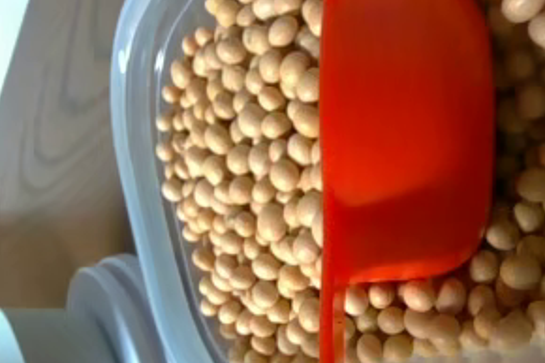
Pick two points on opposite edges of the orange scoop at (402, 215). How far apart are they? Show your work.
Physical span ≈ 2.9 cm
Opposite edges: (324, 215), (487, 215)
Apparent span = 487 - 324 = 163 px
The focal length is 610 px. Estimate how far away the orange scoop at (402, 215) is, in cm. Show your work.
Distance from the camera = focal length × physical span / apparent span = 610 × 2.9 / 163 = 10.9 cm
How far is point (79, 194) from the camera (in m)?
0.469
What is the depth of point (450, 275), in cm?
12.0
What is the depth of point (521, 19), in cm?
10.2
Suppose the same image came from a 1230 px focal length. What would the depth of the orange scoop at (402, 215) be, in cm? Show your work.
Distance from the camera = focal length × physical span / apparent span = 1230 × 2.9 / 163 = 21.9 cm
